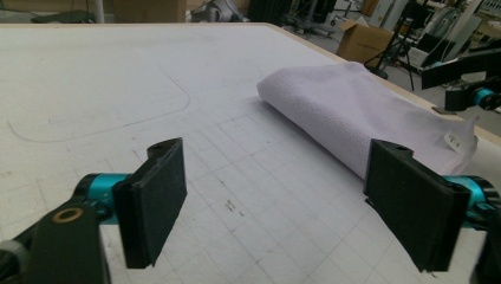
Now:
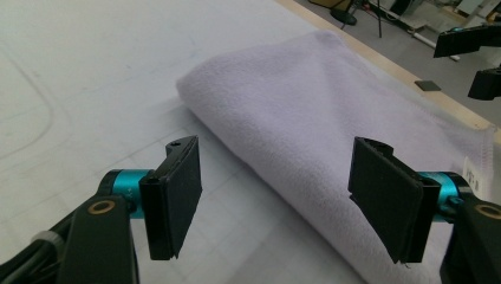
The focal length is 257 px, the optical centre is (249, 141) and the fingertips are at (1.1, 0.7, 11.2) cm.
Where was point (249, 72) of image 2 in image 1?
[302, 78]
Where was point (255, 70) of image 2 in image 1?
[305, 77]
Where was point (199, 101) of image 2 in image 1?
[272, 91]
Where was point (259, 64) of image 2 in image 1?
[307, 74]
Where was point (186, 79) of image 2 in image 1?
[264, 81]
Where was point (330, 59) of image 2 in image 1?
[354, 77]
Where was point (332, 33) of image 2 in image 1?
[356, 63]
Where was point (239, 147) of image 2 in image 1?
[297, 115]
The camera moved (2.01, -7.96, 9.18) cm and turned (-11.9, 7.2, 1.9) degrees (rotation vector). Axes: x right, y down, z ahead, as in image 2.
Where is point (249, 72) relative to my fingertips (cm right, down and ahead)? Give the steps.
Match in image 1: (302, 78)
Lens distortion: small
Corrected for the turn = (302, 78) rotated by (11.9, -7.2, -1.9) degrees = (269, 18)
Disparity in y = 18 − 72 = -54 px
Pixels from centre = 18 − 141 = -123 px
Depth = (focal length × move down − pixels from centre × move ahead) ÷ disparity = (257 × (-7.96) − (-123) × 9.18) ÷ (-54) = (-2045.72 − (-1129.14)) ÷ (-54) = -916.58 ÷ (-54) = 17.0 cm
Right of the camera = (x − centre x) × depth ÷ focal length = (249 − 249) × 17.0 ÷ 257 = 0.0 cm
Down from the camera = (y − centre y) × depth ÷ focal length = (72 − 141) × 17.0 ÷ 257 = -4.6 cm
From the fingertips = (right, down, depth) − fingertips = (0.0, -4.6, 17.0) − (1.1, 0.7, 11.2) = (-1.1, -5.3, 5.8) cm
Between the fingers? no
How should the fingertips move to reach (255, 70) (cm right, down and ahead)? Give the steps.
Match in image 1: (305, 77)
Lens distortion: small
Corrected for the turn = (305, 77) rotated by (11.9, -7.2, -1.9) degrees = (272, 17)
Disparity in y = 17 − 70 = -53 px
Pixels from centre = 17 − 141 = -124 px
Depth = (focal length × move down − pixels from centre × move ahead) ÷ disparity = (257 × (-7.96) − (-124) × 9.18) ÷ (-53) = (-2045.72 − (-1138.32)) ÷ (-53) = -907.4 ÷ (-53) = 17.1 cm
Right of the camera = (x − centre x) × depth ÷ focal length = (255 − 249) × 17.1 ÷ 257 = 0.4 cm
Down from the camera = (y − centre y) × depth ÷ focal length = (70 − 141) × 17.1 ÷ 257 = -4.7 cm
From the fingertips = (right, down, depth) − fingertips = (0.4, -4.7, 17.1) − (1.1, 0.7, 11.2) = (-0.7, -5.4, 5.9) cm
Between the fingers? no
